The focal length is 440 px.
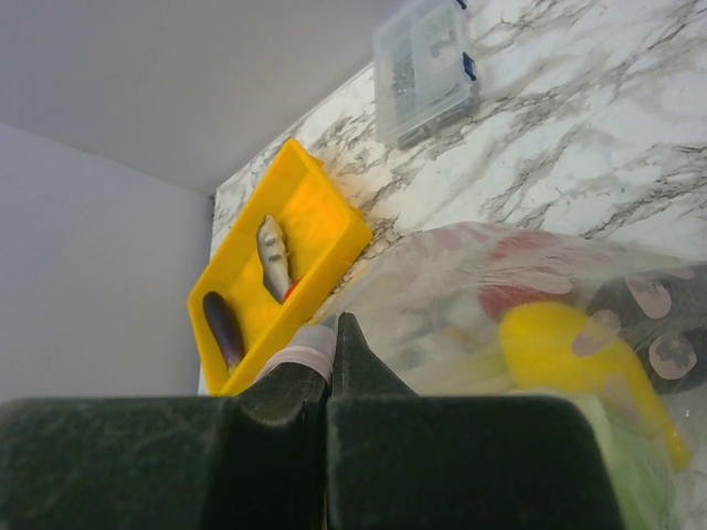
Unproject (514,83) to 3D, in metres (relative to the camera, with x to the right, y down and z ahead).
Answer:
(0.180, -0.210, 0.492)

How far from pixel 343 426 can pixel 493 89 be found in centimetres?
55.3

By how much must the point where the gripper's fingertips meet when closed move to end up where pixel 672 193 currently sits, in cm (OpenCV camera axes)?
(26.7, -8.0, 20.5)

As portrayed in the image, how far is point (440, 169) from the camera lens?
538 mm

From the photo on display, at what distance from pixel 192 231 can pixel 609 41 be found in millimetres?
852

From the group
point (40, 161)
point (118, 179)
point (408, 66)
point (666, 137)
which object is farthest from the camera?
point (118, 179)

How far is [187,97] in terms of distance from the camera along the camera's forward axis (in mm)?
749

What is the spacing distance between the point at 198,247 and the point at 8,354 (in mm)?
404

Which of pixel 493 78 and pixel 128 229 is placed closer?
pixel 493 78

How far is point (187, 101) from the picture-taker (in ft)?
2.476

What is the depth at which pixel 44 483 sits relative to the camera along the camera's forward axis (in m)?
0.030

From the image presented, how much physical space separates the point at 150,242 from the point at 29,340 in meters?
0.286

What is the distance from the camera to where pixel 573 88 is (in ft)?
1.441

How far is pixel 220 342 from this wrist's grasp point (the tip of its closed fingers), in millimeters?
635

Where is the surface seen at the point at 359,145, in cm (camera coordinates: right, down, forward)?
(0.5, -18.7, 66.4)

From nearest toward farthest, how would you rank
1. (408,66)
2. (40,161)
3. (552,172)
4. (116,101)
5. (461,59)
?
(552,172) → (461,59) → (408,66) → (116,101) → (40,161)

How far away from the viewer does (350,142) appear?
2.236 feet

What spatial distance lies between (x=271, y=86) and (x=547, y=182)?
0.508 metres

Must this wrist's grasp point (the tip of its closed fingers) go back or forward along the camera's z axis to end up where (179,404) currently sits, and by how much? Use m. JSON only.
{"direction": "back", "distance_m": 0.115}

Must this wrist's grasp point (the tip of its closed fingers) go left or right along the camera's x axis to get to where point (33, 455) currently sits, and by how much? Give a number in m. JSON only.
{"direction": "left", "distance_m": 0.018}

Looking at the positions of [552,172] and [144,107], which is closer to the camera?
[552,172]

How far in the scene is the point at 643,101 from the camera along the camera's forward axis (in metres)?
0.389

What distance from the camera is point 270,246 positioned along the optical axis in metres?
0.700

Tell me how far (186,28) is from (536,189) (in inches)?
21.25

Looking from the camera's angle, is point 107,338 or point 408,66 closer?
point 408,66

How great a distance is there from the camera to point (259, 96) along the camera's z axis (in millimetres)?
757

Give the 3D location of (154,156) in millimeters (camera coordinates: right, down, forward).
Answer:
(-419, -230, 892)
